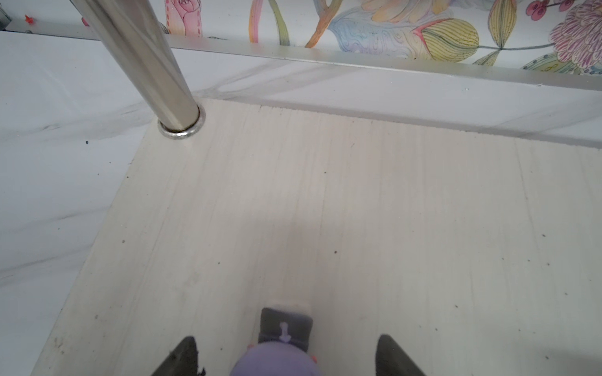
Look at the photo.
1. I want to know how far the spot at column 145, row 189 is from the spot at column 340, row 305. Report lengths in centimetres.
12.7 cm
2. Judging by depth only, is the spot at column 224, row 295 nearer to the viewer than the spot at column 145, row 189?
Yes
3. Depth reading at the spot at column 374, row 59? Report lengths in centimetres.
32.8 cm
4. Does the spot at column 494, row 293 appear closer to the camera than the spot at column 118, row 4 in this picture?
No
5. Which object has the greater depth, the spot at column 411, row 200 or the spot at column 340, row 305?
The spot at column 411, row 200
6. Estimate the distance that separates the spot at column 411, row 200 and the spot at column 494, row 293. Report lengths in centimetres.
5.6 cm
